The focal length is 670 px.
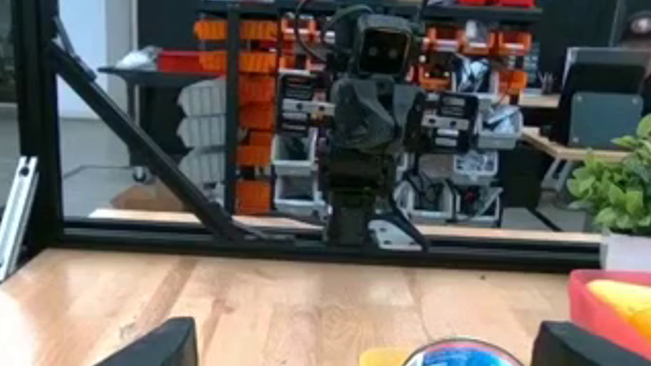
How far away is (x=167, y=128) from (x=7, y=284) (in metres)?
3.069

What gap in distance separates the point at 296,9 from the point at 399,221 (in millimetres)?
1927

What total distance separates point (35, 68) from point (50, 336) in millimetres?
319

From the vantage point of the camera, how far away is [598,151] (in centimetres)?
229.4

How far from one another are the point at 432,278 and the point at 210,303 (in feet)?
0.831

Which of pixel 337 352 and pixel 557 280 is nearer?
pixel 337 352

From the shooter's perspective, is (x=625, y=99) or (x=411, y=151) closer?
(x=411, y=151)

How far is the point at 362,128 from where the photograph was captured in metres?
0.586

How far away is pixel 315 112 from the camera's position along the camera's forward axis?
616 mm

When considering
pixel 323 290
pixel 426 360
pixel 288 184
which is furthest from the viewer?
pixel 288 184

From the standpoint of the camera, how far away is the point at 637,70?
231.3 centimetres

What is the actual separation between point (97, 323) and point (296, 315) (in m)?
0.180

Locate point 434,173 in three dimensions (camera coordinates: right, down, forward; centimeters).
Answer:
(39.4, -3.0, 245.8)

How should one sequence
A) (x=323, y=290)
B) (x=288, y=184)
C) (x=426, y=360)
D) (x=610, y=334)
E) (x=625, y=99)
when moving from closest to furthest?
(x=426, y=360) < (x=610, y=334) < (x=323, y=290) < (x=625, y=99) < (x=288, y=184)

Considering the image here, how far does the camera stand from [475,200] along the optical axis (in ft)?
7.963

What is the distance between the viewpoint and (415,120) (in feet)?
2.013

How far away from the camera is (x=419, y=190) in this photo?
252.1cm

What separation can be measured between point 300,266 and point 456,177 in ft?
5.644

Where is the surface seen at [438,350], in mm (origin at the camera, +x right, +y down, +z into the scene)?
(65, 97, 381)

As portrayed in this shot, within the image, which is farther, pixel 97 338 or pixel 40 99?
pixel 40 99

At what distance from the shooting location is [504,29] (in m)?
2.349

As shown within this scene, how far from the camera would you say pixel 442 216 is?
7.978 ft

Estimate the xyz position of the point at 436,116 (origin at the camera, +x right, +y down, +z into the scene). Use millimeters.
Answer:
(102, -61, 628)
